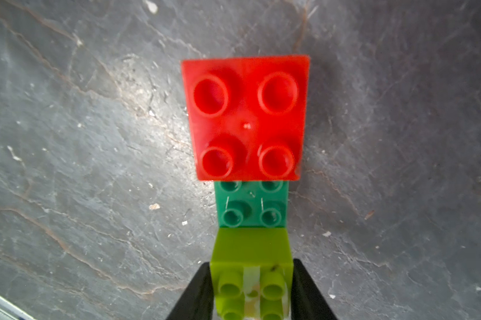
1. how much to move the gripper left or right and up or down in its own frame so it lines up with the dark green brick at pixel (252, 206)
Move the gripper 1 millimeter right and 36 millimeters up.
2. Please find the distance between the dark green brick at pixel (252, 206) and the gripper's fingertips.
That's about 36 millimeters.
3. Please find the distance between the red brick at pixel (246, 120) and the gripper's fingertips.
That's about 76 millimeters.
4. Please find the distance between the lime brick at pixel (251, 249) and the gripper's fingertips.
That's about 23 millimeters.
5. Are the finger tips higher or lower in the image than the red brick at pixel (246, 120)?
The finger tips are lower in the image.
